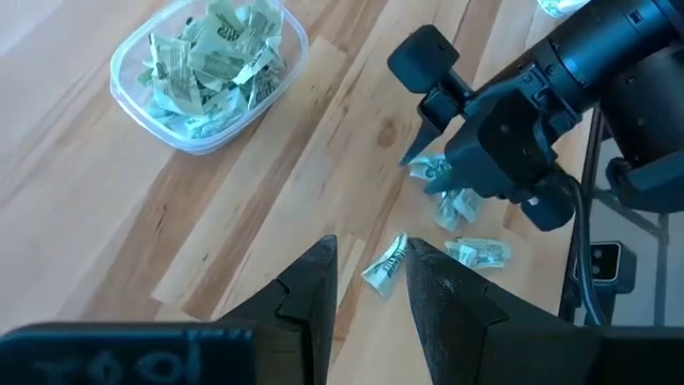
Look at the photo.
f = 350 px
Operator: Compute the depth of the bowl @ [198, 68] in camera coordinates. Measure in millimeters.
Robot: 246 millimeters or so.
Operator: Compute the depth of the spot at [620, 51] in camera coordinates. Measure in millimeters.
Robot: 191 millimeters or so.
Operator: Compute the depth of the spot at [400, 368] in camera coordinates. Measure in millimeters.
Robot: 293 millimeters or so.
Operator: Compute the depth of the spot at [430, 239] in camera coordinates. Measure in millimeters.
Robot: 332 millimeters or so.
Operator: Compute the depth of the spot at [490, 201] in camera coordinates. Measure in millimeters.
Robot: 368 millimeters or so.
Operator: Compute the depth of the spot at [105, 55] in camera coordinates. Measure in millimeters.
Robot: 273 millimeters or so.
